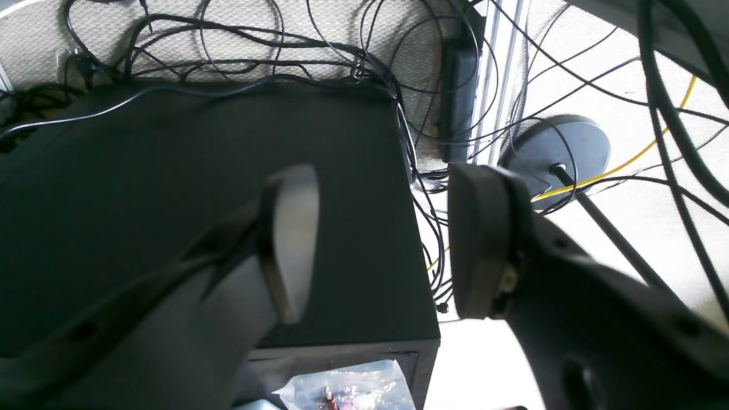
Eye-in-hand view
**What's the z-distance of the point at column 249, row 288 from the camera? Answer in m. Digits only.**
0.085

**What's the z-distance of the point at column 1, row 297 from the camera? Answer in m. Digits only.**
0.269

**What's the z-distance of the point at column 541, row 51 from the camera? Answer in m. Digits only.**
0.570

